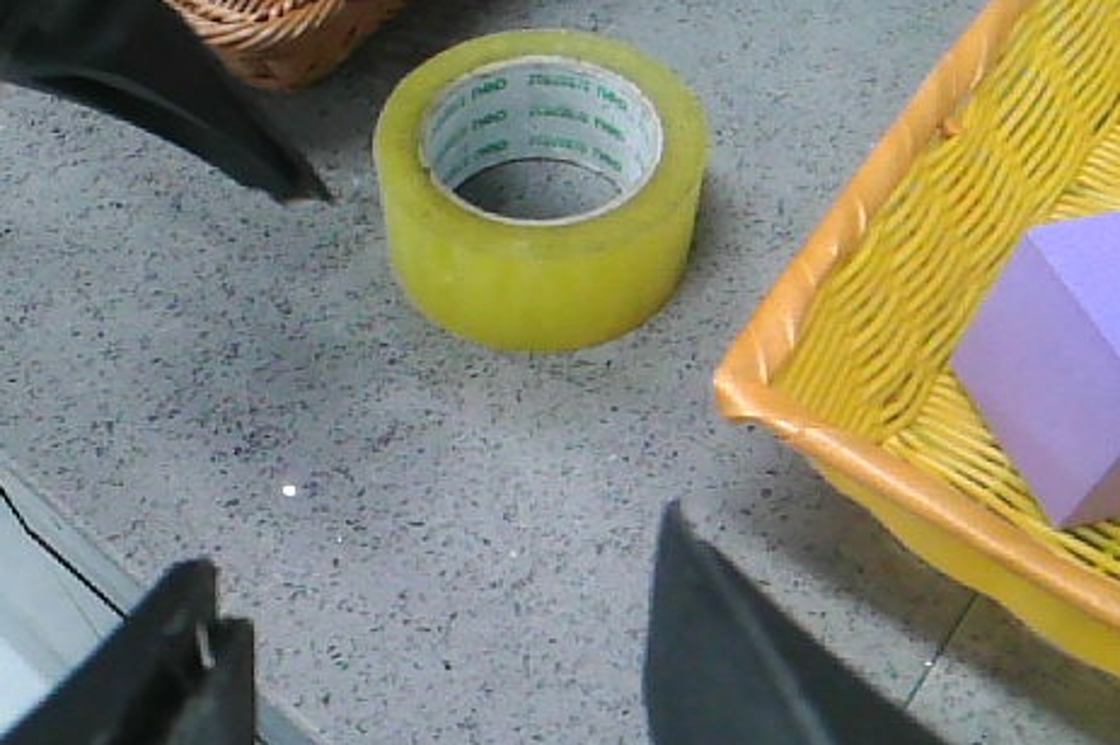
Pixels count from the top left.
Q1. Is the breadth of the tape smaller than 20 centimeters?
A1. Yes.

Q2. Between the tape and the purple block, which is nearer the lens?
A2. purple block

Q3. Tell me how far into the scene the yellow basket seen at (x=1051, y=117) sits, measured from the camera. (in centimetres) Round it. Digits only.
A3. 41

